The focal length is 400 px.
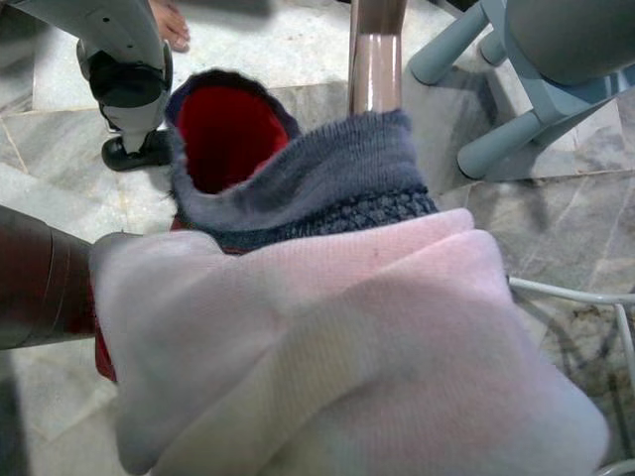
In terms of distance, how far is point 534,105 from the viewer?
0.74 meters

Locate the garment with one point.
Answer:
[326, 328]

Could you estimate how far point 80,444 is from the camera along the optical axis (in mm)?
662

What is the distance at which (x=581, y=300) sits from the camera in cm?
86.5

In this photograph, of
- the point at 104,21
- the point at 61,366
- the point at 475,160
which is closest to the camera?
the point at 104,21

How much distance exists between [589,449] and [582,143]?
1.20 metres

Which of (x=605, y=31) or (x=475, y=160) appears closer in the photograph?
(x=605, y=31)

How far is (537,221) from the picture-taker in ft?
3.25

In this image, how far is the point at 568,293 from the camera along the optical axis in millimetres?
872

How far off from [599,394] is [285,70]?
3.413 ft

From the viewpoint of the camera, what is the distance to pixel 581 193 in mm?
1039

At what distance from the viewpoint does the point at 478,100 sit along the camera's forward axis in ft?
3.29

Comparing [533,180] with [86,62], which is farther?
[533,180]

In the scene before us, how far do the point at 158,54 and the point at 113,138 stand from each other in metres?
0.35

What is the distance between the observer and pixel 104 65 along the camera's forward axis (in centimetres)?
42.6

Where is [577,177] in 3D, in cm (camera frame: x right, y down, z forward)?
(67.7, -14.6, 104.5)

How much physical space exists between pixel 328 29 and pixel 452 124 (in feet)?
1.21

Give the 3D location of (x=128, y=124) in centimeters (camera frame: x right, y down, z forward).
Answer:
(-25.6, -14.8, 54.6)
